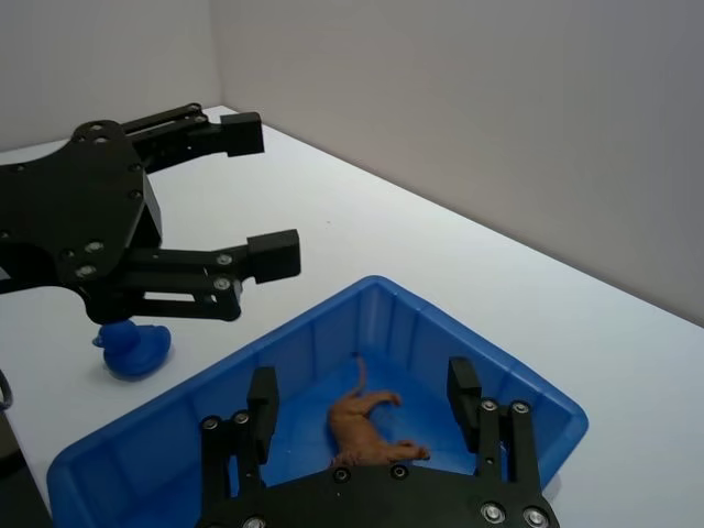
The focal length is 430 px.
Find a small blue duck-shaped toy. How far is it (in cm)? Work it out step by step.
Position in the image: (132, 349)
Endpoints: (126, 380), (135, 324)
Size in the image = sqrt((135 - 126)**2 + (380 - 324)**2) = 57 px
Physical size ~ 4.6 cm
Depth = focal length * physical size / size in the image = 430 * 4.6 / 57 = 34.7 cm
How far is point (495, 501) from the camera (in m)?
0.113
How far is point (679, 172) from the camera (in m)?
0.380
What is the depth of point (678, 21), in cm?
34.0
